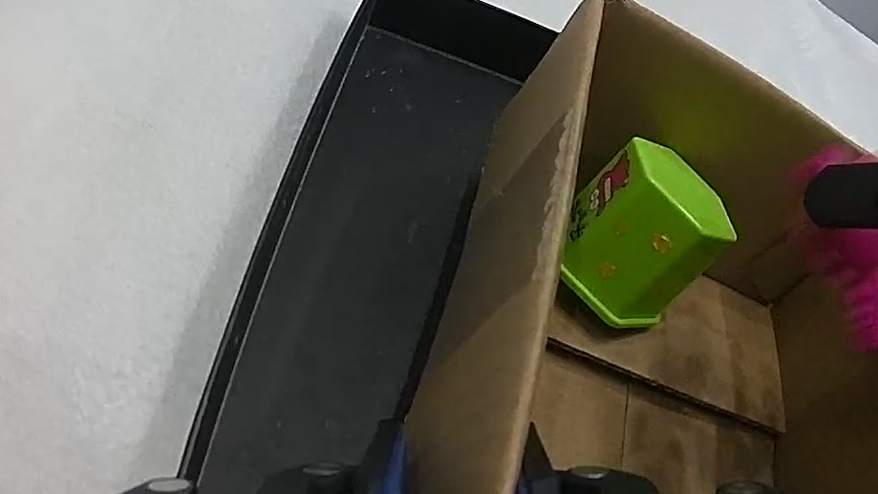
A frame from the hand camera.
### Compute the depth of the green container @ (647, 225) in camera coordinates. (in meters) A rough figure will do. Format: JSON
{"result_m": 0.23}

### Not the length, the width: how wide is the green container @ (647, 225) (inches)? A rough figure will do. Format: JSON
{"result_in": 2}

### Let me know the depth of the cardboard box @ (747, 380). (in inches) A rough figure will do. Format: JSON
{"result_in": 10}

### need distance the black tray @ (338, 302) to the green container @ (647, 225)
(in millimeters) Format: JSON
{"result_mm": 107}

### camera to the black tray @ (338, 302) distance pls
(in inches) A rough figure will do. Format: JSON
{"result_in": 10}

